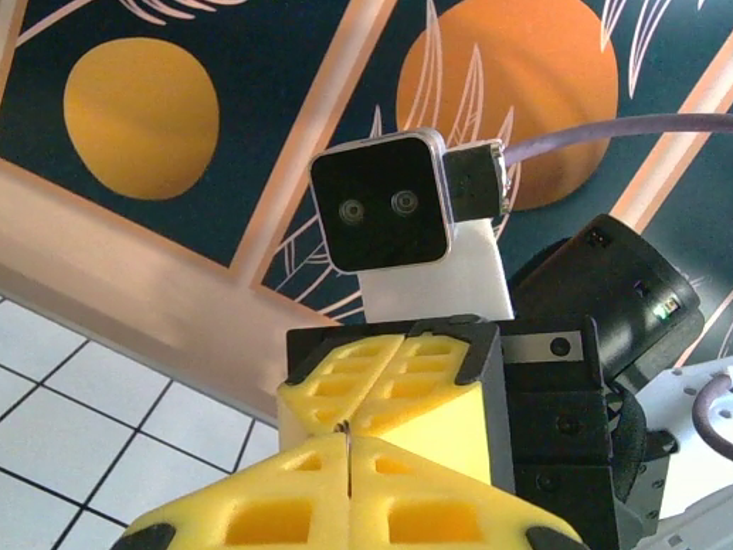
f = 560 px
Need depth of pixel column 504, row 434 from the camera.
Answer:
13.8 centimetres
Can you tell me whether pixel column 138, row 250 or pixel column 563, row 399 is closer to the camera?
Answer:
pixel column 563, row 399
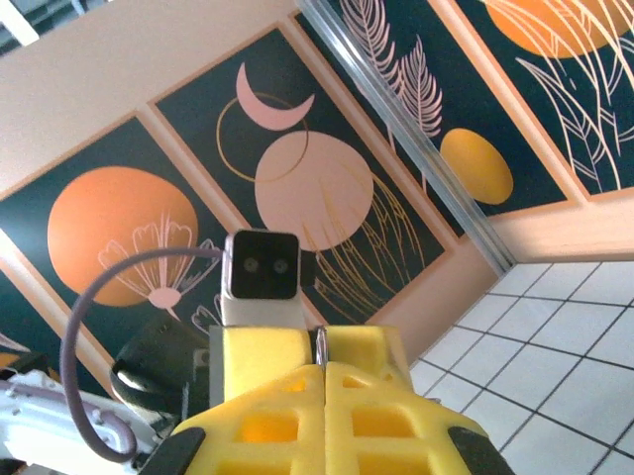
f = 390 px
Need depth of pixel column 356, row 143 from the camera.
Answer:
84.8 centimetres
Can you tell me whether pixel column 232, row 88 or pixel column 554, row 323 is closer to the camera?
Answer:
pixel column 554, row 323
